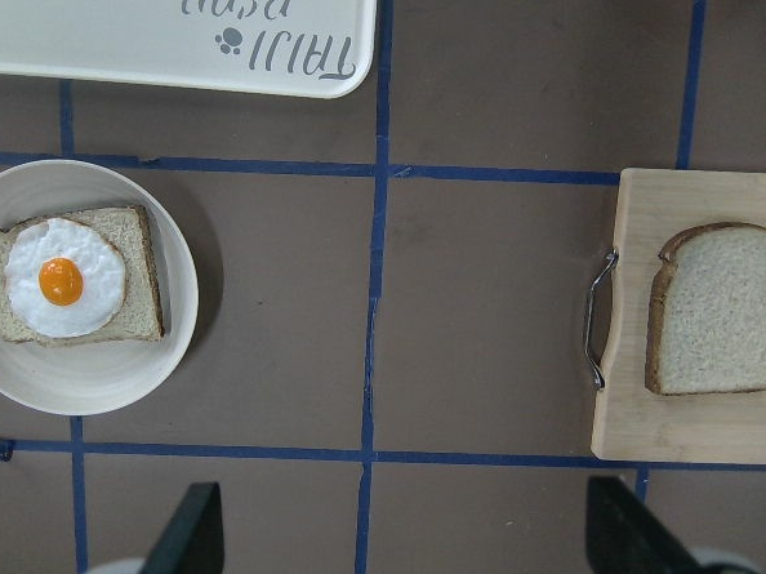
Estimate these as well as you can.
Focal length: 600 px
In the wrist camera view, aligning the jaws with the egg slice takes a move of 23 cm left and 3 cm up.
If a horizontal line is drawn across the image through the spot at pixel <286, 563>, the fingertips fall above it.
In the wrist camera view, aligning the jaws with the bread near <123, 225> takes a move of 19 cm left and 6 cm up.
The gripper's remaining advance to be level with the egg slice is 29 cm.
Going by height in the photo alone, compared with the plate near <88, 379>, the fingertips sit lower.
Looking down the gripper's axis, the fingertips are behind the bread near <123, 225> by 31 cm.
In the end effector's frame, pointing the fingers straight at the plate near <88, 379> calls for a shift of 23 cm left and 6 cm down.
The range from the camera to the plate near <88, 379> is 49 cm.
